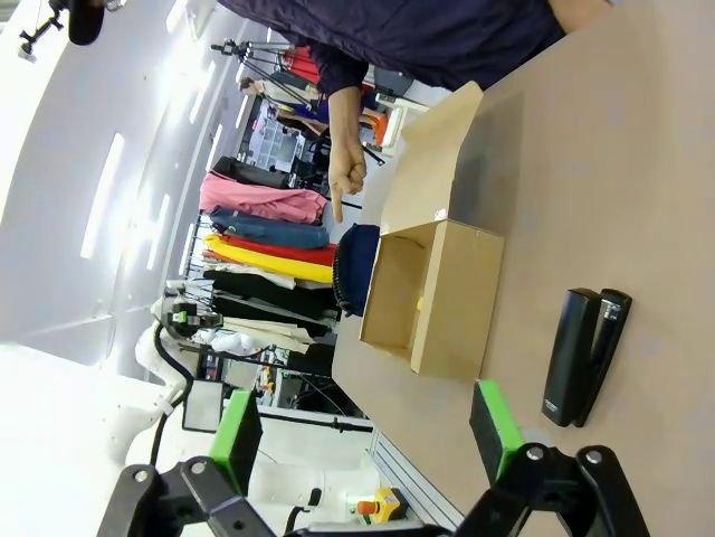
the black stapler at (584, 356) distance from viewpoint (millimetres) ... 280
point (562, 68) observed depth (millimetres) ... 398
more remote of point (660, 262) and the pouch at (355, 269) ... pouch at (355, 269)
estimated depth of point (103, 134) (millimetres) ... 2654
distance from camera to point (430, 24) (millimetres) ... 505
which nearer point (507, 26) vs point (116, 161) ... point (507, 26)
